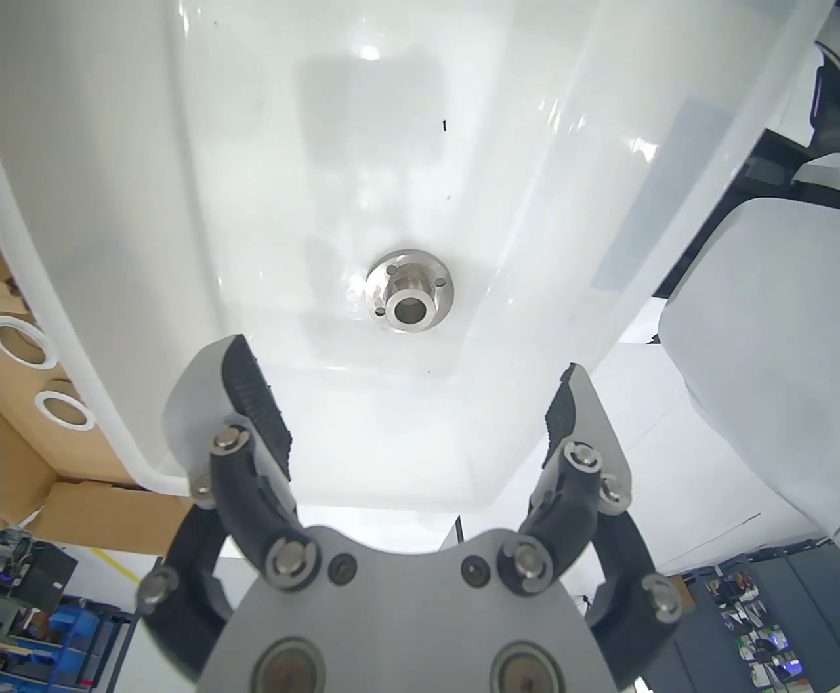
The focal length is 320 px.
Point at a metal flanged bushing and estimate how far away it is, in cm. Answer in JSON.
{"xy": [409, 292], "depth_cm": 17.7}
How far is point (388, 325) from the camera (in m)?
0.212
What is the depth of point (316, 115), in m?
0.142
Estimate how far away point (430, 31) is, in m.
0.125
